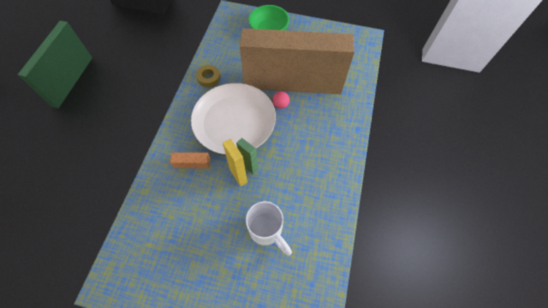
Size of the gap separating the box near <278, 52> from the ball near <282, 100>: 2.3 centimeters
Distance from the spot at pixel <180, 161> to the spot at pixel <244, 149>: 17.1 centimeters
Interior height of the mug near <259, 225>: 7.7 centimeters
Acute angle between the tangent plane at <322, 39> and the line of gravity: 90°
